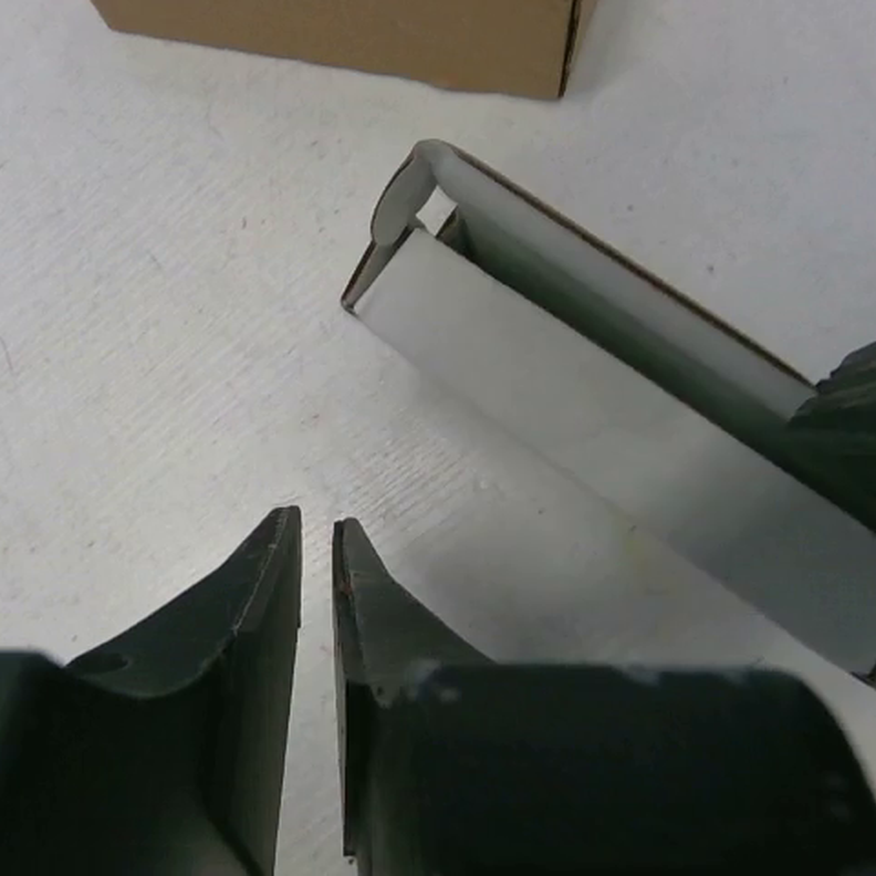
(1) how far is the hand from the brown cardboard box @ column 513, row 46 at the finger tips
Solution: Roughly 16.3 centimetres
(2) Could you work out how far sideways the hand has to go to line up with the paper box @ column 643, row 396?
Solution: Right: 6.5 centimetres
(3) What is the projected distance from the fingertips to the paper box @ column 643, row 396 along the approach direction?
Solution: Roughly 1.6 centimetres
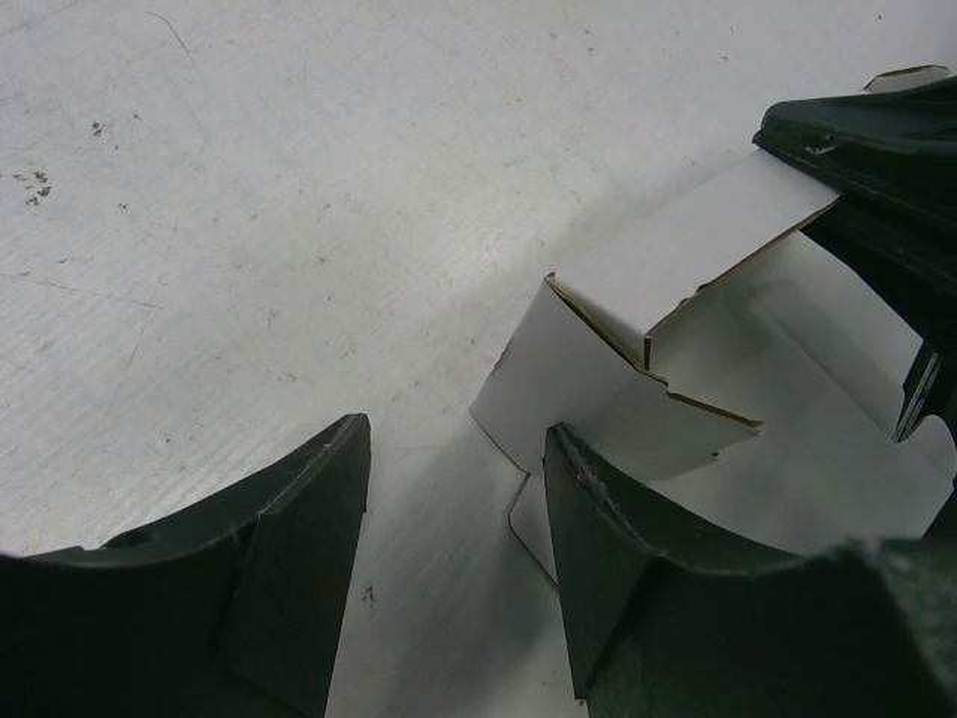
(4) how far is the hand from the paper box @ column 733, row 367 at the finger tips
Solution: Roughly 12.3 centimetres
